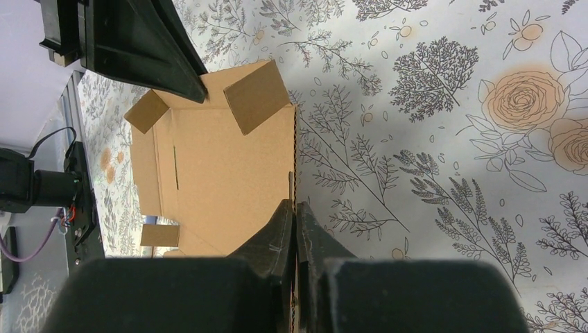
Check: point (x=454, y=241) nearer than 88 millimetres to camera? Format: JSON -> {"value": false}
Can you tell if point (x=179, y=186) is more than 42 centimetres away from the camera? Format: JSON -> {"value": false}
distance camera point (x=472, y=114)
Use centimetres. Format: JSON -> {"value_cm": 19.9}
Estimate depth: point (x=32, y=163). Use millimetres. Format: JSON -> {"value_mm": 489}
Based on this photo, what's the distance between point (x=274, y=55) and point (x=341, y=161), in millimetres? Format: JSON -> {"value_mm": 144}
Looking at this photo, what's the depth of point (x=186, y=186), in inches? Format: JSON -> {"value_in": 11.3}
